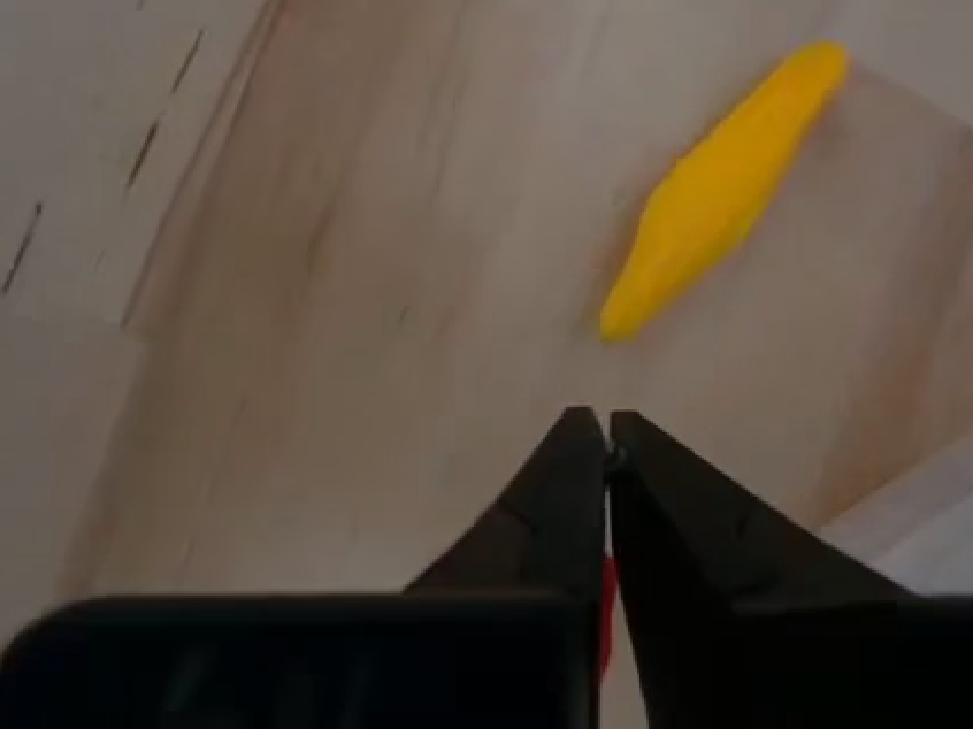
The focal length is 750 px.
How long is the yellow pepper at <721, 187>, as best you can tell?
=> 0.069 m
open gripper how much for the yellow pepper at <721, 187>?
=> 0.017 m
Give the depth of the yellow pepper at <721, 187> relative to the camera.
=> 0.126 m
